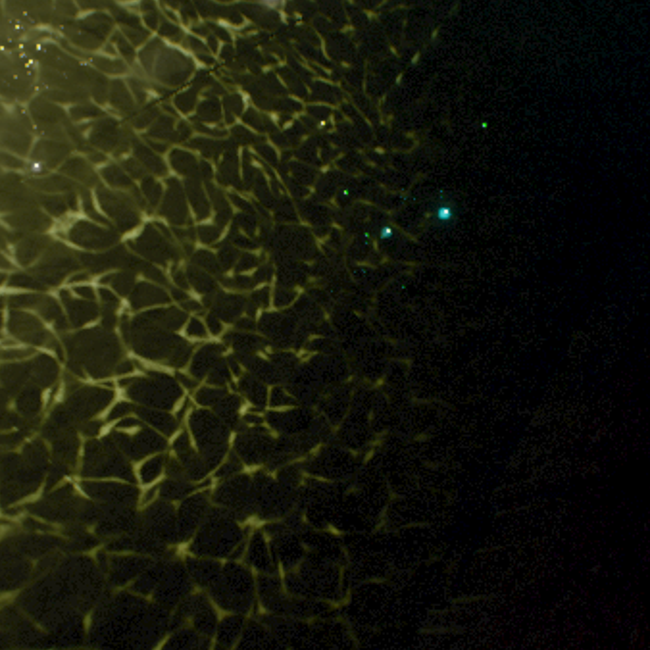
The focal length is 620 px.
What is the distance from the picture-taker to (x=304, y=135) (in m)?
11.5

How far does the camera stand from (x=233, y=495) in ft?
24.8

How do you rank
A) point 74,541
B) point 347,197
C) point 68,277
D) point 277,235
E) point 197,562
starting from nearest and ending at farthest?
point 74,541 < point 197,562 < point 68,277 < point 277,235 < point 347,197

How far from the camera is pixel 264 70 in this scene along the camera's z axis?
11.4m

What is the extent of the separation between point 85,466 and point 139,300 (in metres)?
2.50

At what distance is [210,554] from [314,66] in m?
9.31

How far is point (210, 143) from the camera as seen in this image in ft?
32.8

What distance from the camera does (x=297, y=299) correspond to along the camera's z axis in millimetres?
9607

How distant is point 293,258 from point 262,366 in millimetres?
1938

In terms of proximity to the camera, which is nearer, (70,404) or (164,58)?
(70,404)

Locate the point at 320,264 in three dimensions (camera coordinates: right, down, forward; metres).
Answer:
(-0.14, -0.91, 10.09)

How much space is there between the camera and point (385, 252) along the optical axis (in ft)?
36.7

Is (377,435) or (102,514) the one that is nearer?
(102,514)

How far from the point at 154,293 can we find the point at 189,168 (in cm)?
221

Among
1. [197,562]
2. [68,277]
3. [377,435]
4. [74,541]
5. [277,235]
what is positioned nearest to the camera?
[74,541]

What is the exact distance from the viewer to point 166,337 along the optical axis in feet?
27.1

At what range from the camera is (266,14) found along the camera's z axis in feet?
39.0

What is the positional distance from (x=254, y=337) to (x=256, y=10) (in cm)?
636

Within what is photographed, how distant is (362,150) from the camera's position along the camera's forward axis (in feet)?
39.9

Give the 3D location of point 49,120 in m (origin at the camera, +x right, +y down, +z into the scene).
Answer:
(-3.81, -2.75, 8.47)

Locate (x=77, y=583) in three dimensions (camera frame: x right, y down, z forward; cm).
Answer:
(-275, 286, 623)

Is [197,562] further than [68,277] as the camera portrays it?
No

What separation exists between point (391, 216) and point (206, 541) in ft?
22.9
